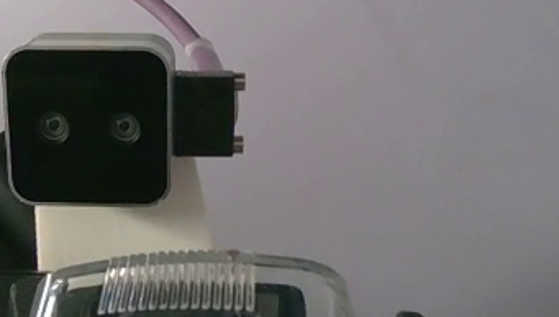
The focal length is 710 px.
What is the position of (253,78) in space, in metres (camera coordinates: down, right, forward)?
(-0.081, -0.028, 0.703)

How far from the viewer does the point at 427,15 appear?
71.1 cm

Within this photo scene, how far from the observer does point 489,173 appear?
0.750 meters

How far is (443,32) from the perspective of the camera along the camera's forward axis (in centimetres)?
71.6

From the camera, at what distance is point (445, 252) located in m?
0.761

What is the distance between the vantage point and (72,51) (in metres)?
0.173

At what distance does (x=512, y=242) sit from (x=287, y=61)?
0.991 ft

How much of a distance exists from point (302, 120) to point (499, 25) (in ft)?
0.714

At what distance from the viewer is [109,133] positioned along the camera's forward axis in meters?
0.180

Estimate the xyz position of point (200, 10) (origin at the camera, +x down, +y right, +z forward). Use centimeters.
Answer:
(-14.6, -7.9, 68.5)

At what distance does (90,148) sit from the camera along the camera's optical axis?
0.181m

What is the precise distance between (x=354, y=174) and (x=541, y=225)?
20.4 cm

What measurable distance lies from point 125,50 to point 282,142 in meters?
0.547

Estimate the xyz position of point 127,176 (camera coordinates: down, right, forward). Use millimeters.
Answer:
(5, -41, 183)

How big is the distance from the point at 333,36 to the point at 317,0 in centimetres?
3.9

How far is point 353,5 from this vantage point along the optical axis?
70.1 centimetres

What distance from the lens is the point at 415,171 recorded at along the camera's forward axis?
29.17 inches

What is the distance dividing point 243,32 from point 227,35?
0.017 m
